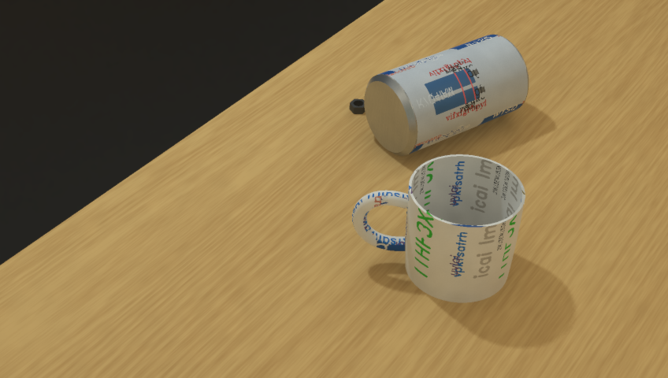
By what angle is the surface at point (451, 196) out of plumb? Around 1°.
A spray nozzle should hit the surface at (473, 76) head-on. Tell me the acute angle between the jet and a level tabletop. Around 50°.
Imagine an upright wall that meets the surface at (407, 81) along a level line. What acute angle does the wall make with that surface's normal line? Around 13°.
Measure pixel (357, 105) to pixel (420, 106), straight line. Around 10.3 cm.
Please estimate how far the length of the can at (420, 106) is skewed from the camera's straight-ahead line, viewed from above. Around 55°.
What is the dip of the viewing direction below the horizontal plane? Around 39°.
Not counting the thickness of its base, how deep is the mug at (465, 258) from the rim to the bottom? Around 6.5 cm.
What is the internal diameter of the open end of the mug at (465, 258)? Around 7.1 cm.
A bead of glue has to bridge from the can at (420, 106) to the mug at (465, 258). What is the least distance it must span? Around 7.1 cm.
